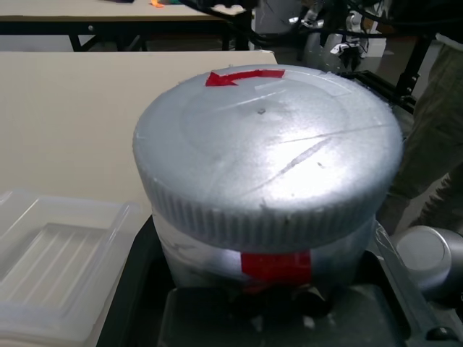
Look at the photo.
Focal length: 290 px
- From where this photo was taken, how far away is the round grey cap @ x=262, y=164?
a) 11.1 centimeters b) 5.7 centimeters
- b
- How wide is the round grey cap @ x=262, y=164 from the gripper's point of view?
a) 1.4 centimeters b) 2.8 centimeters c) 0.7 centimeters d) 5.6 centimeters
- d
